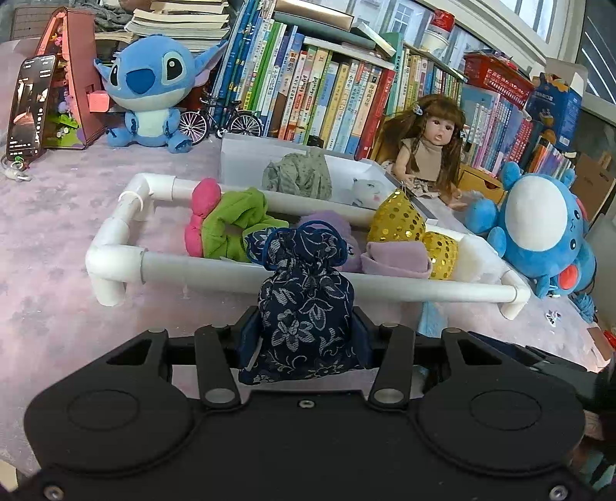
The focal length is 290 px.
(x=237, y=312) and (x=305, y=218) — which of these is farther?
(x=305, y=218)

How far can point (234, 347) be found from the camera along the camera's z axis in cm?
9.3

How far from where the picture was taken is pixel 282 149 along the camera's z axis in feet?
1.604

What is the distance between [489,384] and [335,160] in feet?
1.667

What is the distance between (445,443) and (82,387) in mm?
85

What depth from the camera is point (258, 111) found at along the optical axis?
1.773 feet

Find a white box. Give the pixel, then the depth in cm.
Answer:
(246, 154), 46.1 cm

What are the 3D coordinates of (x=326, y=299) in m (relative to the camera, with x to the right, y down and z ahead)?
(0.010, 0.027, 0.135)

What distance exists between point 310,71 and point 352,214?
0.393 meters

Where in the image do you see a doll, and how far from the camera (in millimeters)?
(429, 150), 525 millimeters

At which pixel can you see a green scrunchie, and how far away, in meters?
[235, 224], 0.220 meters

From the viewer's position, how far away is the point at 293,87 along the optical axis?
1.728 ft

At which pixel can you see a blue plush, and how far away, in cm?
[148, 91], 32.3 cm

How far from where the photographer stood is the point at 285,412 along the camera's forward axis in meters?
0.055

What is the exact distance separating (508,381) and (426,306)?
19.6cm

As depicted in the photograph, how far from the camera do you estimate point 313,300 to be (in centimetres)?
13.4

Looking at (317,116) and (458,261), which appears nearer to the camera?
(458,261)

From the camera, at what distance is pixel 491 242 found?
1.432 ft

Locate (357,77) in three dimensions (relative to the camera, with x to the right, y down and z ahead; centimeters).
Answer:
(10.8, -35.3, 53.5)

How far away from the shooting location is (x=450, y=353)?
0.075 m

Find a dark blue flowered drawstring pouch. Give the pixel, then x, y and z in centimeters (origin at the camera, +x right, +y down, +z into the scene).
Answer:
(306, 305), at (0.0, 2.9, 13.3)

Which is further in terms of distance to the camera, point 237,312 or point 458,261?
point 458,261

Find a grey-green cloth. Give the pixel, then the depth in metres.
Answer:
(297,175), 0.336 metres
